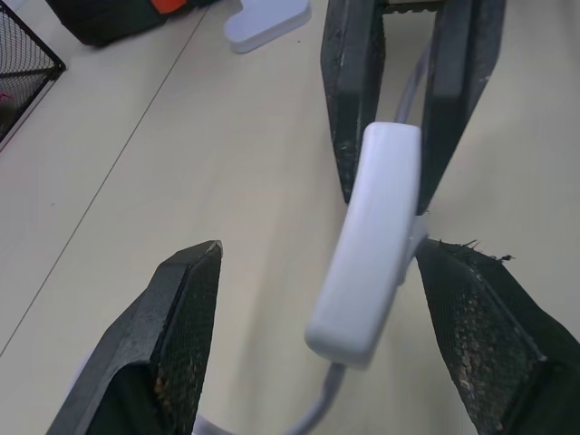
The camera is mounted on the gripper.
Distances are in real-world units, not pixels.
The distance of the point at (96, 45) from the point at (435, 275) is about 46 cm.
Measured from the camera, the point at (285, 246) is 19 cm away.
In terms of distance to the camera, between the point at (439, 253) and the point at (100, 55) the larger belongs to the point at (100, 55).
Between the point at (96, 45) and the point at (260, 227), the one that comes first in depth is the point at (260, 227).
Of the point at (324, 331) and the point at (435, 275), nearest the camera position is the point at (324, 331).
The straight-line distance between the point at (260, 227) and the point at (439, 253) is 13 cm.
